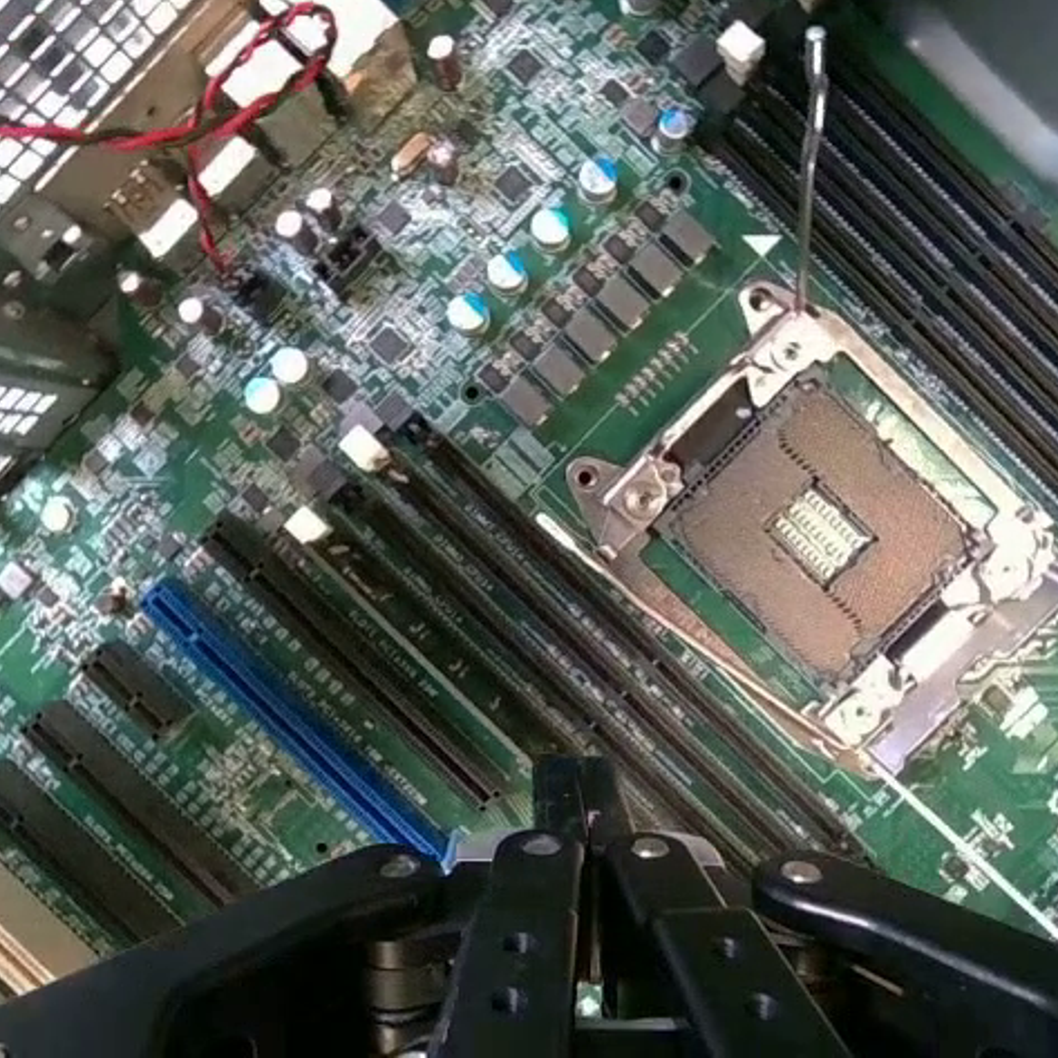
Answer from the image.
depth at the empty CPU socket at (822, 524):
202 mm.
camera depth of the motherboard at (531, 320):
202 mm.
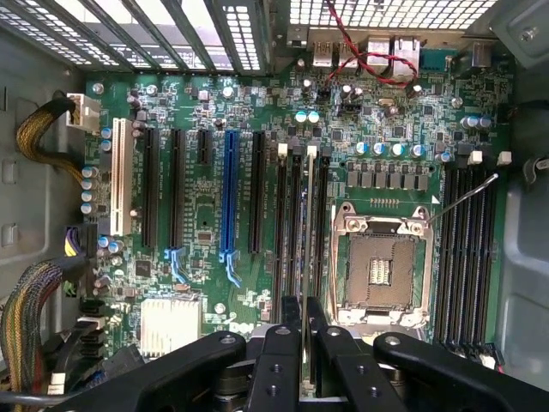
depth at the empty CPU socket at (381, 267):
255 mm.
